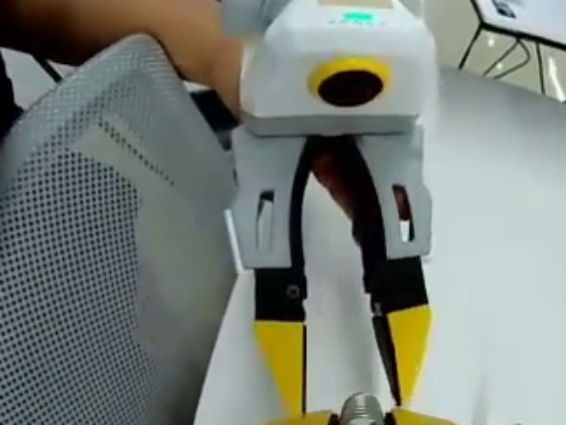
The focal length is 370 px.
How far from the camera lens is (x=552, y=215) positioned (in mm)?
288

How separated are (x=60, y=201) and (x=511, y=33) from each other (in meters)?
0.37

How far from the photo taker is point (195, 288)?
269 millimetres

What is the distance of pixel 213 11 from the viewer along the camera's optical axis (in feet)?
0.71

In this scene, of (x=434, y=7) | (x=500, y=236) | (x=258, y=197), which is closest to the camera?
(x=258, y=197)

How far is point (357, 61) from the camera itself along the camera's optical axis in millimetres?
109

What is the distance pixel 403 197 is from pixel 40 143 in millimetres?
186

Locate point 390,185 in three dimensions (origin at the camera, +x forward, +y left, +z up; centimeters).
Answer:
(15.7, -4.7, 1.2)

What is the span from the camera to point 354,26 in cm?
10.3

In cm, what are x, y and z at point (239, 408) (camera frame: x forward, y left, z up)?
(21.9, 3.3, -12.8)

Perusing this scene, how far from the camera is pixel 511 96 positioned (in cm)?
40.1

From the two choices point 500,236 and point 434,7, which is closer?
point 500,236

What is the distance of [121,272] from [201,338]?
3.61 inches

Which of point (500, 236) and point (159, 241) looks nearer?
point (159, 241)

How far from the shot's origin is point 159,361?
0.23 meters

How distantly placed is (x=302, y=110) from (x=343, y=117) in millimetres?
18

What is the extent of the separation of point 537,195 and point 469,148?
0.09m

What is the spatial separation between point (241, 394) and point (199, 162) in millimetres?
162

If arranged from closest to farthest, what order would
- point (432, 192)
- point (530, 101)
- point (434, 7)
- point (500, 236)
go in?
point (500, 236) < point (432, 192) < point (530, 101) < point (434, 7)

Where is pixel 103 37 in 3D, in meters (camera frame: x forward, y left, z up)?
(0.223, 0.134, 0.127)

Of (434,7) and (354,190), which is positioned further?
(434,7)

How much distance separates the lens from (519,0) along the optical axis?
0.28 m

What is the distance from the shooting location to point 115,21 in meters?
0.21
